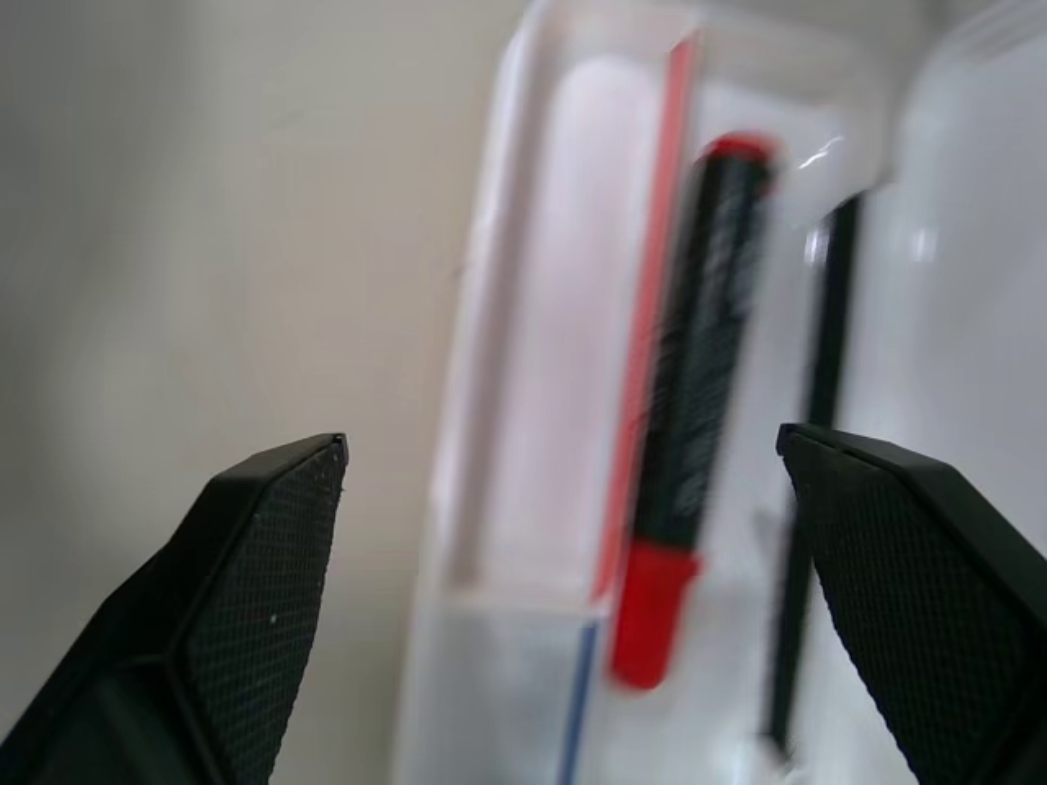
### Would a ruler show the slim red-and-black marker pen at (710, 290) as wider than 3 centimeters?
No.

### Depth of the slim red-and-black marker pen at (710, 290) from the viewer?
15.1 centimeters.

